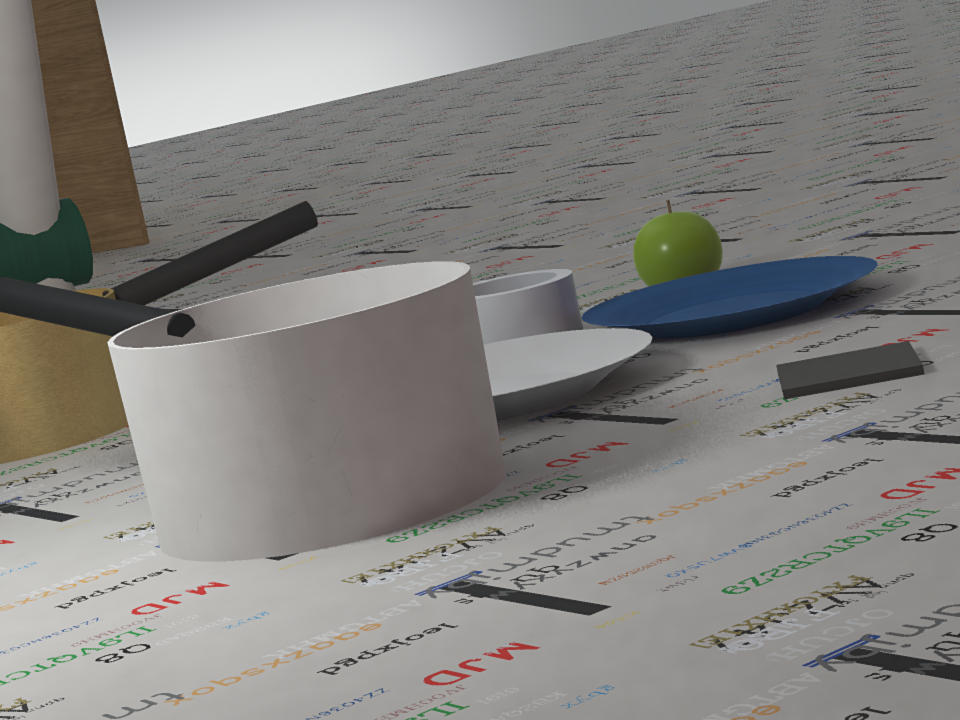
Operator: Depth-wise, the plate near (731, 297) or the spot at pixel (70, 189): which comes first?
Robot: The plate near (731, 297)
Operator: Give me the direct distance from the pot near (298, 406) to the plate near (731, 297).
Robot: Approximately 2.0 ft
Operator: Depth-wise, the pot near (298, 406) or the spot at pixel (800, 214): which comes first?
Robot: The pot near (298, 406)
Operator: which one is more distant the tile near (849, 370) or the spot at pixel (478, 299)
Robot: The spot at pixel (478, 299)
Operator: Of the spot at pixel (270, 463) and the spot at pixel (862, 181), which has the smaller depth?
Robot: The spot at pixel (270, 463)
